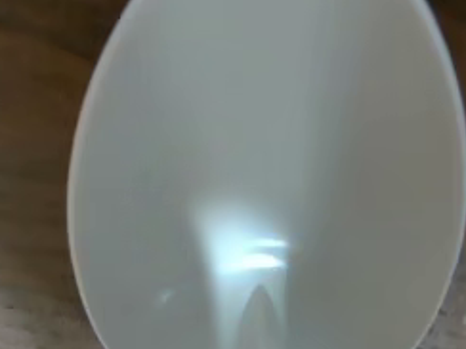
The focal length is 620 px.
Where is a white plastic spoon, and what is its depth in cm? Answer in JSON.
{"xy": [270, 174], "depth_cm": 6.7}
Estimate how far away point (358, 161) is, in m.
0.066
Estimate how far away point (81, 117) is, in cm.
6.4
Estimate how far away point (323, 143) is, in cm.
6.5
